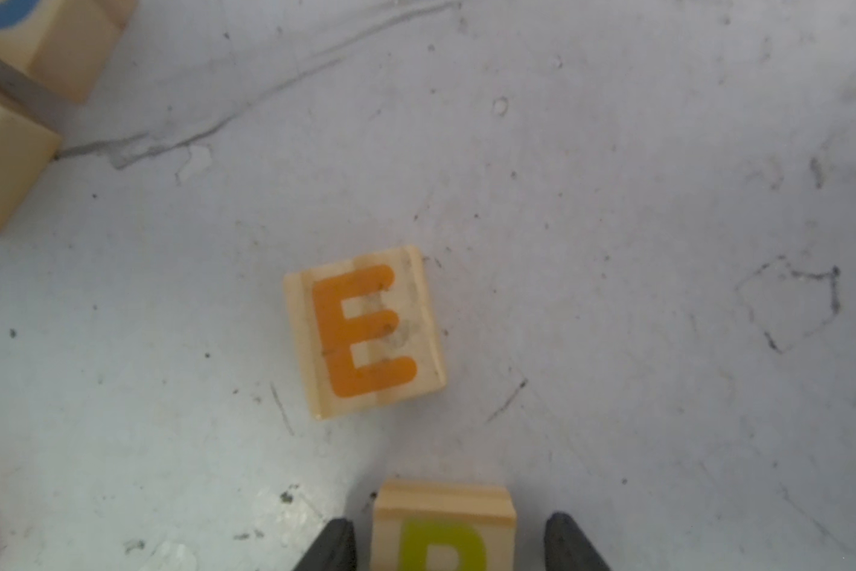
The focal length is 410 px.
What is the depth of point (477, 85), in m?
0.101
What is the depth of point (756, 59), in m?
0.101
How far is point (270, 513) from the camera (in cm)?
9.8
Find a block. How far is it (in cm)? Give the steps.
Pixel: (370, 359)
Edge pixels: (349, 260), (382, 404)
Span in the image = √((382 - 349)² + (404 - 260)²) = 148 px
Actual span ≈ 2.9 cm
Depth = focal length · actual span / span in the image = 410 · 2.9 / 148 = 8.0 cm
